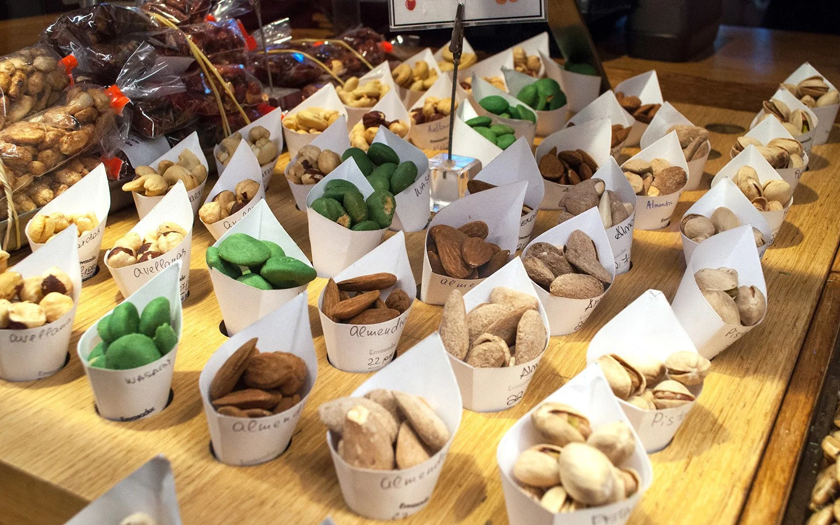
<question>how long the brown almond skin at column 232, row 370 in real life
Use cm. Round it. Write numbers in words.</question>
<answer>Three centimetres</answer>
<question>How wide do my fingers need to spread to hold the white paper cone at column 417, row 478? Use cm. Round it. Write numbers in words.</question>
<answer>Four centimetres</answer>
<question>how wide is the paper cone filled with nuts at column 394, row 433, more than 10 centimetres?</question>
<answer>No</answer>
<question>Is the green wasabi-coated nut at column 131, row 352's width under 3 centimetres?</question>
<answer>Yes</answer>
